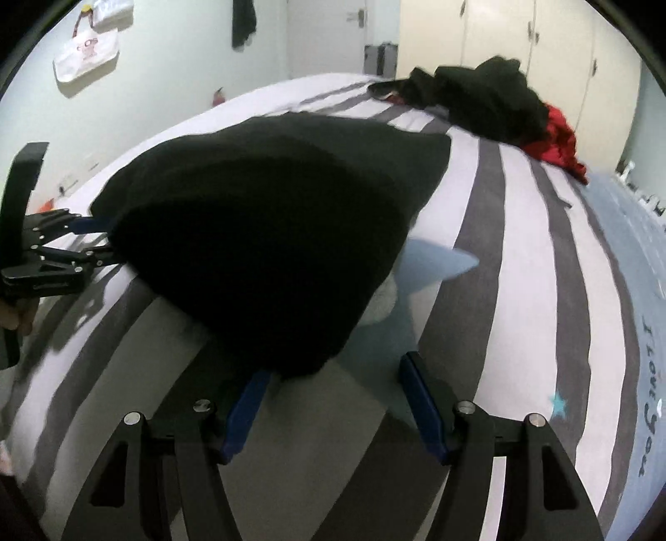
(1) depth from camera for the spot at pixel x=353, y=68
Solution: 61.8 inches
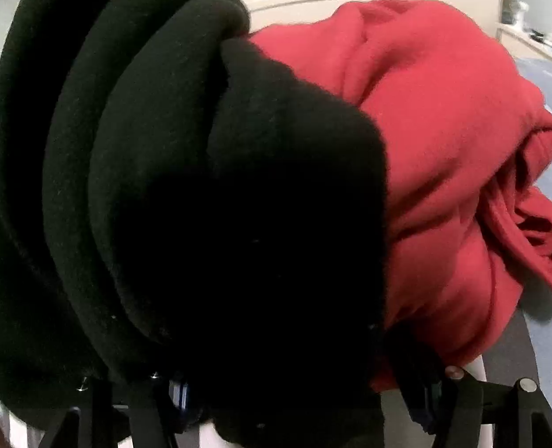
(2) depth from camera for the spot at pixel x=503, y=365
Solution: 4.6 inches
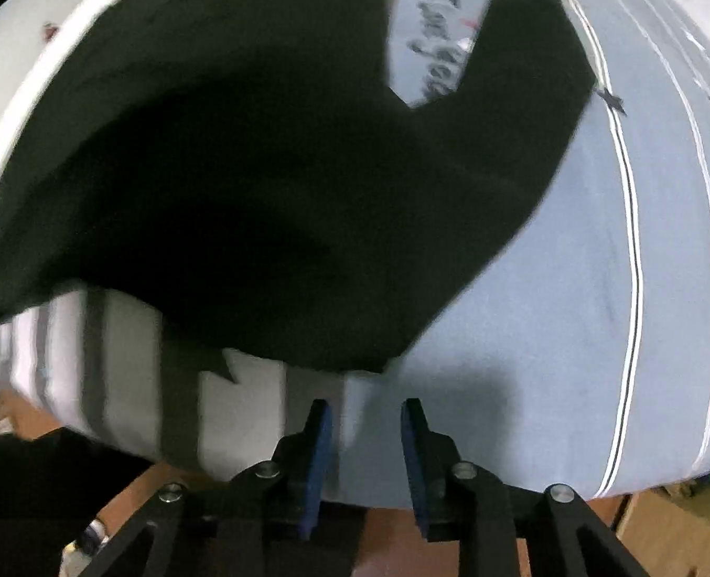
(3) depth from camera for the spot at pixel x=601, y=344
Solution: 7.0 inches
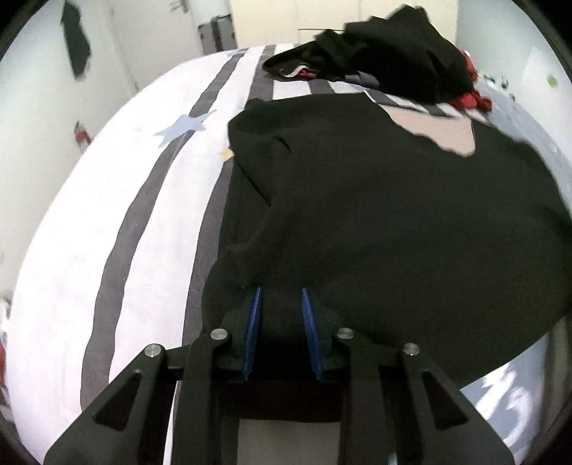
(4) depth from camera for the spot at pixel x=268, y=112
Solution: 8.0 inches
